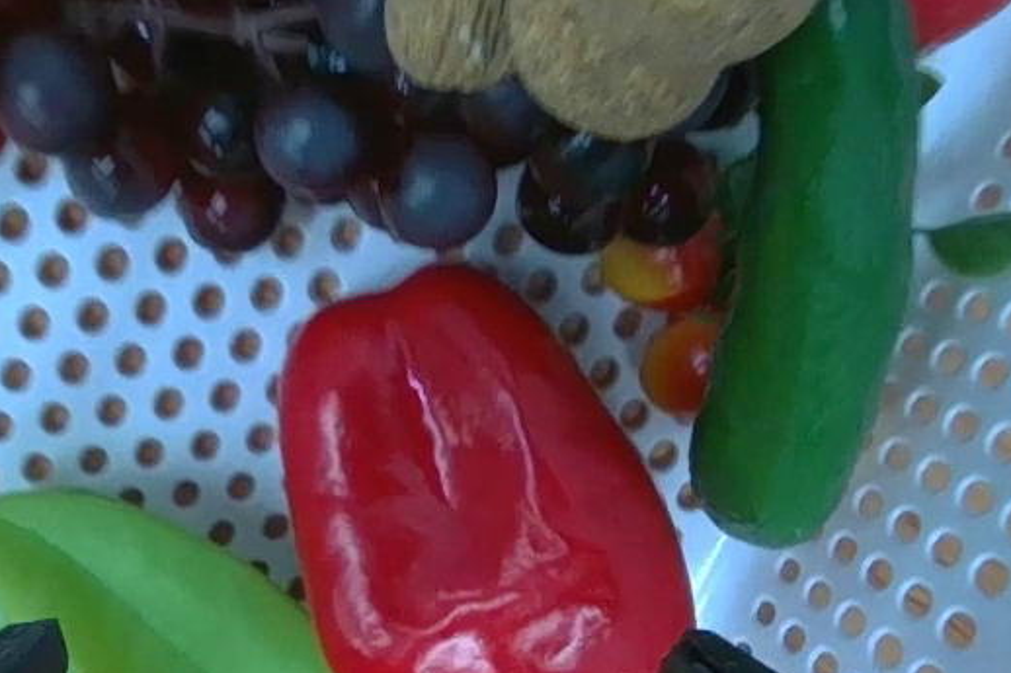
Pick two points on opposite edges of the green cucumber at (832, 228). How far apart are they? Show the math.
True size ≈ 3.0 cm
Edge pixels: (726, 215), (912, 238)
Size in the image = √((912 − 726)² + (238 − 215)²) = 187 px
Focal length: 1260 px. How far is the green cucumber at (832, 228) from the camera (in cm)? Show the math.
Depth = focal length × true size / size in the image = 1260 × 3.0 / 187 = 20.2 cm
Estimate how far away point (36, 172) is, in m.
0.254
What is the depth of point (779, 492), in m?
0.228
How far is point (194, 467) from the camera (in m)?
0.276
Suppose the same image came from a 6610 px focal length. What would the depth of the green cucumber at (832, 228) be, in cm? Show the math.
Depth = focal length × true size / size in the image = 6610 × 3.0 / 187 = 106.0 cm
